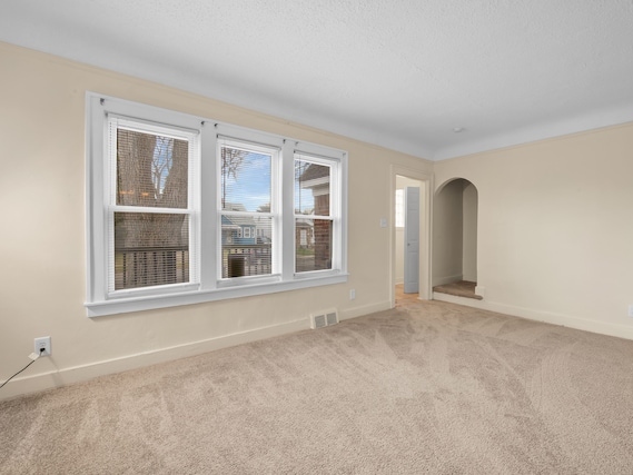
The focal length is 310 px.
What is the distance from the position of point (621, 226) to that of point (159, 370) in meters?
4.89

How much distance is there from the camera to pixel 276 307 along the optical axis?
11.1ft

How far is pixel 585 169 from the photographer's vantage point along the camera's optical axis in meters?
3.65

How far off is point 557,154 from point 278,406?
170 inches

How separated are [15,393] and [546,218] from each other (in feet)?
18.1

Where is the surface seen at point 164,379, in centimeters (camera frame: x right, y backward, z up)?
(-117, -239, -109)

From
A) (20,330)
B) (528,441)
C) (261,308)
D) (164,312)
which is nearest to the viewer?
(528,441)

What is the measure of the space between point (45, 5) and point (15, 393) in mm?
2551

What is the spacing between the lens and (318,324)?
12.0 ft

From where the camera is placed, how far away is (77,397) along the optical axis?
2.14 meters

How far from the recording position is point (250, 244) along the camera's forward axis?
128 inches

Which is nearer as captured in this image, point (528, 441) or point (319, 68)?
point (528, 441)

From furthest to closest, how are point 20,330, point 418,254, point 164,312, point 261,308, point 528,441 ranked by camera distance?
1. point 418,254
2. point 261,308
3. point 164,312
4. point 20,330
5. point 528,441

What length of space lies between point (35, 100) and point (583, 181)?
5.37 meters

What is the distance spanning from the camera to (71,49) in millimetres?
2268

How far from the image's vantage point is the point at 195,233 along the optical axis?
286cm

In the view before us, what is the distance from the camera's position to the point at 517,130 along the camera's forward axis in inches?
162

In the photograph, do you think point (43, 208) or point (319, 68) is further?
point (319, 68)

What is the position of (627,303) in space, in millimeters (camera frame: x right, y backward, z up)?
(3410, -3353, -718)

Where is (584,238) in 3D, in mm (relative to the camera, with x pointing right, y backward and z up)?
(3187, -3646, -12)

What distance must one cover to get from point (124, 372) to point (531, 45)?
4016mm

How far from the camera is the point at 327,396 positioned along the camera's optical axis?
2.16 metres

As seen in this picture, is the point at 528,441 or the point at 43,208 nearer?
the point at 528,441
